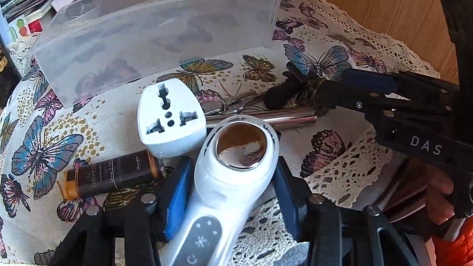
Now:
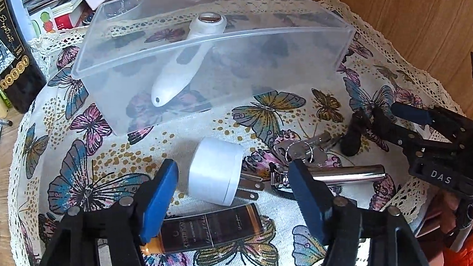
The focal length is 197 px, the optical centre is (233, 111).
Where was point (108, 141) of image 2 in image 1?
[58, 113]
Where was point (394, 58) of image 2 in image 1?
[352, 27]
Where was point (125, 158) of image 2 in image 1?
[67, 123]
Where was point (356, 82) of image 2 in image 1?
[299, 47]
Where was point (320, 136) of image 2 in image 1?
[244, 93]
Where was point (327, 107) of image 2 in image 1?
[257, 69]
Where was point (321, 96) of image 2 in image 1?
[252, 61]
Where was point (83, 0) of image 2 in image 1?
[51, 7]
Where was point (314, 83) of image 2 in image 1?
[247, 50]
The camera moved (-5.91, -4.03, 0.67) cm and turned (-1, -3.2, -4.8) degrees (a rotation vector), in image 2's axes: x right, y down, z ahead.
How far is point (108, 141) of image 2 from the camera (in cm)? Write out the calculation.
In image 1: (58, 113)
Lens distortion: too large to triangulate
Estimated depth ~ 14.1 cm
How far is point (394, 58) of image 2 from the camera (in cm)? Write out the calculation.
In image 1: (352, 27)
Lens distortion: too large to triangulate
Estimated depth ~ 27.3 cm
